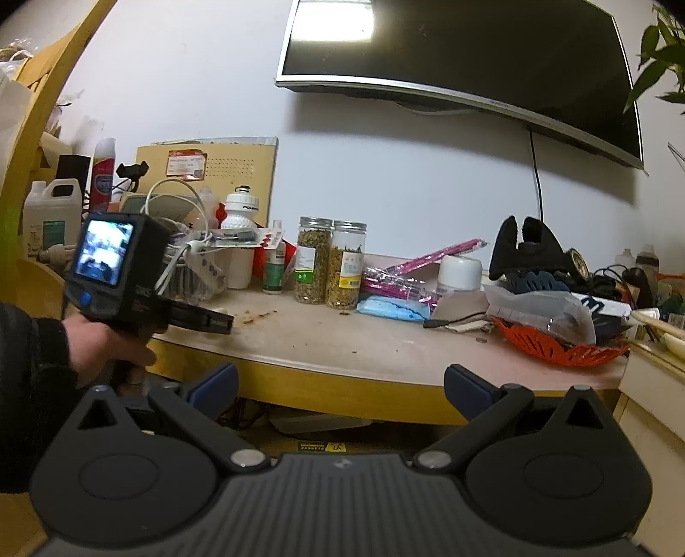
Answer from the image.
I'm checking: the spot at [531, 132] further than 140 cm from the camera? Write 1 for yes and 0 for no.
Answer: 0
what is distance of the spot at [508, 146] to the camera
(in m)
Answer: In this image, the depth of the spot at [508, 146] is roughly 0.624 m.
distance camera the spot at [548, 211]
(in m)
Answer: The spot at [548, 211] has a depth from the camera of 0.643 m.
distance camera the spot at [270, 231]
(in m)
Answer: Seen from the camera, the spot at [270, 231] lies at a depth of 0.538 m.
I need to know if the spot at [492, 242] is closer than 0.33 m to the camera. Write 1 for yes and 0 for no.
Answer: 0
